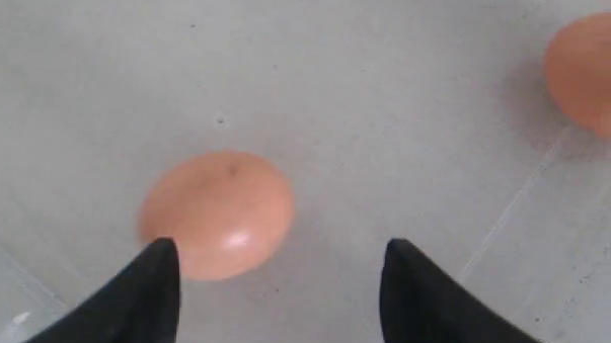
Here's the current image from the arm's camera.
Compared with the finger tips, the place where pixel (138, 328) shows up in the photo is lower.
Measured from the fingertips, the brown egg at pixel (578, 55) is 13 centimeters away.
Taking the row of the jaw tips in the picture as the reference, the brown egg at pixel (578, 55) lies above it.
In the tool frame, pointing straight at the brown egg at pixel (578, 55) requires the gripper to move up.
